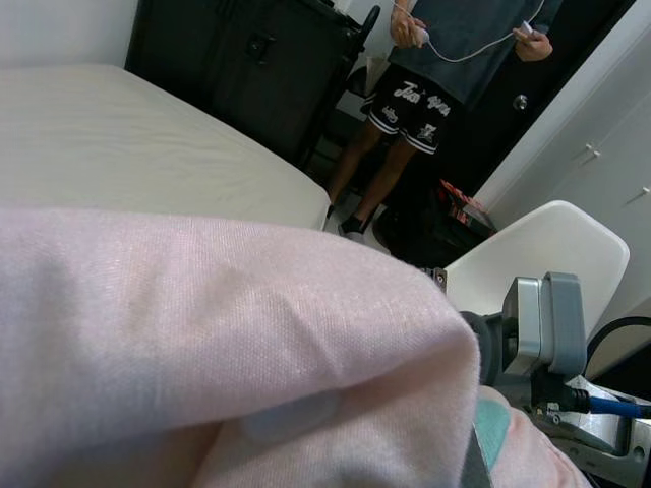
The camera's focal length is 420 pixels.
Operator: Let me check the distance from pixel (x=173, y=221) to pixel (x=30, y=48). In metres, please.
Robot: 1.172 m.
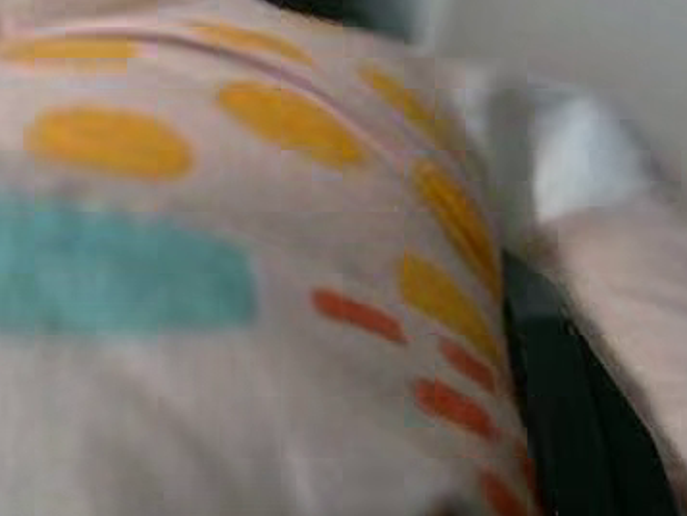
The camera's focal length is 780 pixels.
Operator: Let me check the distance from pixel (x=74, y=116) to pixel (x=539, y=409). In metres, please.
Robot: 0.053 m.
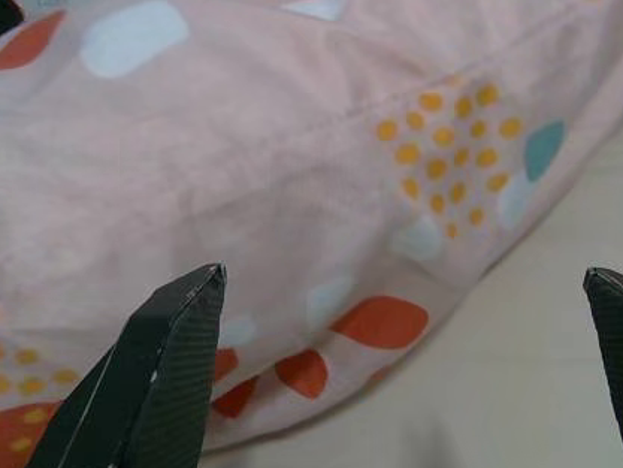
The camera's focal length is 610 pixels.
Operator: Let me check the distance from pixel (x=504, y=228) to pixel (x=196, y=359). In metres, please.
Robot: 0.172 m.
